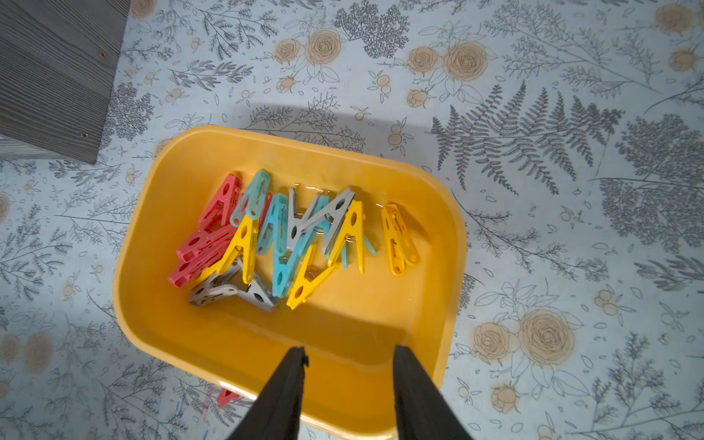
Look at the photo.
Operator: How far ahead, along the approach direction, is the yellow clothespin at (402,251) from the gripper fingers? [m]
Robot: ~0.112 m
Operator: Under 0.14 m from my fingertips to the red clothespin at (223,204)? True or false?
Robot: false
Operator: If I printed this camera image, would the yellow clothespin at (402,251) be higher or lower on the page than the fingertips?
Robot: higher
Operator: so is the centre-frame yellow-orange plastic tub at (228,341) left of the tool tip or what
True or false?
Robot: true
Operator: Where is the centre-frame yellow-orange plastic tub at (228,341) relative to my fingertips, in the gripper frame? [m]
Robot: left 0.101 m, down 0.089 m, forward 0.079 m
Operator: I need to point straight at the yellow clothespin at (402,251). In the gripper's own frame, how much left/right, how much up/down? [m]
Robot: right 0.044 m, down 0.026 m
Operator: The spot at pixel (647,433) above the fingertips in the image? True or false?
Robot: false
